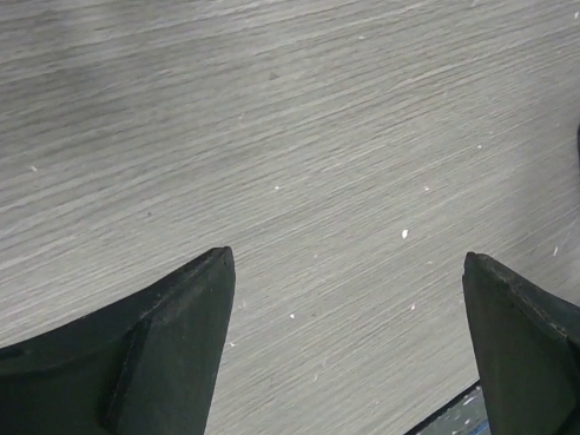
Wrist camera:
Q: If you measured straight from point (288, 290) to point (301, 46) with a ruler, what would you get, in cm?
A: Looks like 12.4 cm.
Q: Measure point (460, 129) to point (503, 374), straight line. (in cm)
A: Looks like 20.2 cm.
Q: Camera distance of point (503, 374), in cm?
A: I'd estimate 10.6 cm.
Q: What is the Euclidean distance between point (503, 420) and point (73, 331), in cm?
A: Around 8.8 cm.
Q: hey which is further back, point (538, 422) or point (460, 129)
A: Point (460, 129), I'd say.
